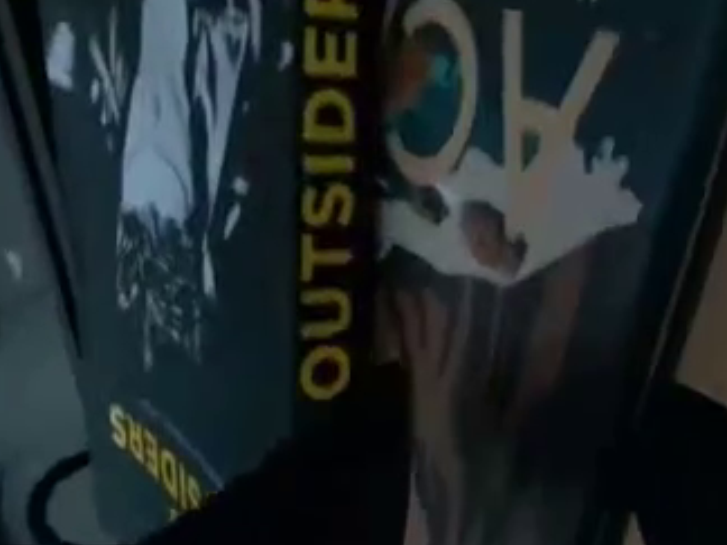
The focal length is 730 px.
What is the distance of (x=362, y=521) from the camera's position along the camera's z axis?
0.075 metres

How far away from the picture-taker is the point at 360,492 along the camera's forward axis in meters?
0.074

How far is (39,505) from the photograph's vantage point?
3.987ft

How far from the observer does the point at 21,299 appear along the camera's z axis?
1540mm

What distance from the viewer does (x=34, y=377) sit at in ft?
5.202

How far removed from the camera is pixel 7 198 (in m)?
1.484
